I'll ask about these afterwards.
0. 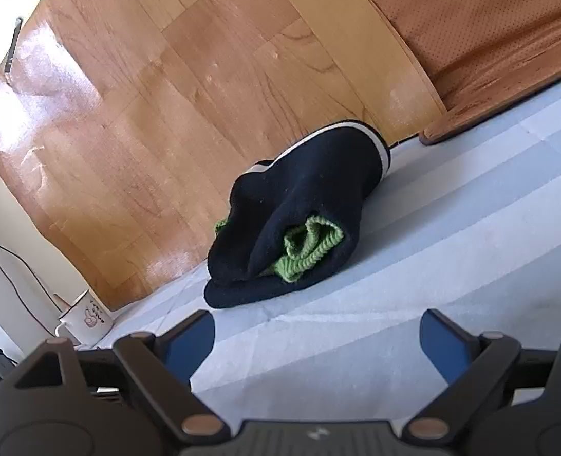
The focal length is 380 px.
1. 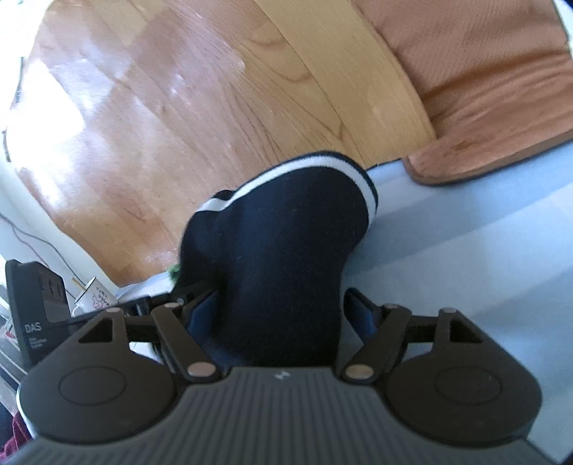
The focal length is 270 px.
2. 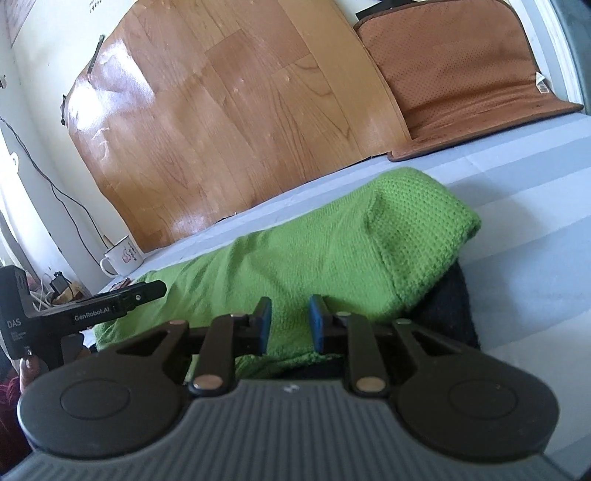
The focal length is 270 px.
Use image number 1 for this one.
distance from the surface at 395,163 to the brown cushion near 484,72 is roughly 152 mm
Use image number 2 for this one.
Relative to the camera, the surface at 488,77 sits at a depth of 296 mm.
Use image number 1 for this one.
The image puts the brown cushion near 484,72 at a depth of 178 mm.
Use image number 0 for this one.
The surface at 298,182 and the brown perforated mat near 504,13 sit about 333 mm from each other.
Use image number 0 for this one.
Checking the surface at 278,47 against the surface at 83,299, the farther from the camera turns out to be the surface at 83,299.
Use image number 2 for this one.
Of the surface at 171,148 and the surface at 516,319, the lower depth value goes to the surface at 516,319.
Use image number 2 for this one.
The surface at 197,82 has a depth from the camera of 434 mm.
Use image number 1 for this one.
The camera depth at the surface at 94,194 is 386 mm.
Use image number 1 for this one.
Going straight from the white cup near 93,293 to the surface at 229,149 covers 467 mm.
